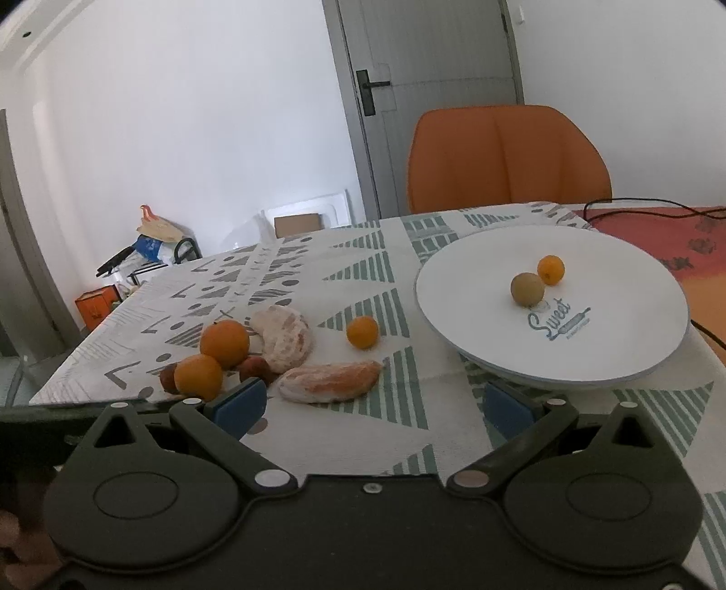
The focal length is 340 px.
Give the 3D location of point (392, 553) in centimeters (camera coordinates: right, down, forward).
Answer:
(0.3, 3.7, 3.9)

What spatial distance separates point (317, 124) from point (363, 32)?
52.7cm

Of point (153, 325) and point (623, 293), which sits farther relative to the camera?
point (153, 325)

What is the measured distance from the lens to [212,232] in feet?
5.82

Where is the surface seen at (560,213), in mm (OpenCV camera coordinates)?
(248, -114, 390)

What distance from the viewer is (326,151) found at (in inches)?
61.48

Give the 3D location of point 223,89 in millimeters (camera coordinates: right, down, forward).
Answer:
(-775, -1086, 1376)

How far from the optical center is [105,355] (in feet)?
1.02

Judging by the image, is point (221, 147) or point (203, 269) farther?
point (221, 147)

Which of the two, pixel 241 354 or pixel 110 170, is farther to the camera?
pixel 110 170

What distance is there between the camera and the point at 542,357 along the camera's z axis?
0.658 feet

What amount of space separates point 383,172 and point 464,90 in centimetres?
59.5

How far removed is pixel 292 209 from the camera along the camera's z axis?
1.69 meters

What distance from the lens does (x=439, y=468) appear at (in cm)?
15.7

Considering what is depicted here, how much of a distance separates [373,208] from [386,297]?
1.47 m

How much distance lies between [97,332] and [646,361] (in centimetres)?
60.3

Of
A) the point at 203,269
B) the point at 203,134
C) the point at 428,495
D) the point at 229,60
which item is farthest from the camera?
the point at 203,134

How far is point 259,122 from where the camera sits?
1.48 meters

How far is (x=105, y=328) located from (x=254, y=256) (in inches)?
10.17

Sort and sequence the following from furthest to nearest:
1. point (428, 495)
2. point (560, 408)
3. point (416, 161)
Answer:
point (416, 161)
point (560, 408)
point (428, 495)

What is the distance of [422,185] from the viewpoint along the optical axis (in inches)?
25.52

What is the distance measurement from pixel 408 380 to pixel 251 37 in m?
1.82

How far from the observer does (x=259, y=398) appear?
0.394 feet
